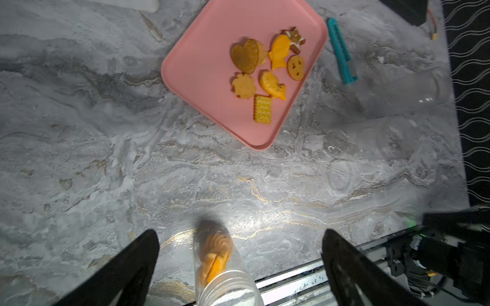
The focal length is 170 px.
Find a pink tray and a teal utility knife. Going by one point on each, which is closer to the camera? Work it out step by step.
Pink tray: at (199, 69), depth ~ 29.1 cm
Teal utility knife: at (344, 61), depth ~ 37.9 cm
Comparison: 29.1 < 37.9
Closer to the camera: pink tray
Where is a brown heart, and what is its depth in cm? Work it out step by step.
Position in the image: (244, 53)
Opposite edges: (231, 56), (258, 56)
Size in pixels = 258 - 231 = 27 px
Physical size ~ 4.8 cm
Distance = focal length * physical size / size in pixels = 170 * 4.8 / 27 = 30.2 cm
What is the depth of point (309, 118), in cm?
35.3
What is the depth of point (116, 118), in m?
0.253
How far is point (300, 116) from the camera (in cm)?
34.8
